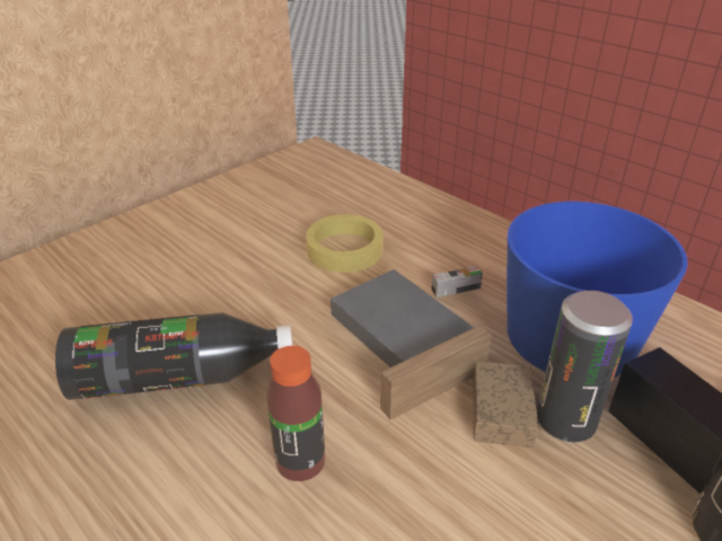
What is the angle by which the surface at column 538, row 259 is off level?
around 83 deg
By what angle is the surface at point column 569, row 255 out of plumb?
around 7 deg
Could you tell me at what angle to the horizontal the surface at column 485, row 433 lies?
around 90 deg
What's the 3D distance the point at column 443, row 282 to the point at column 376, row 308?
around 9 centimetres
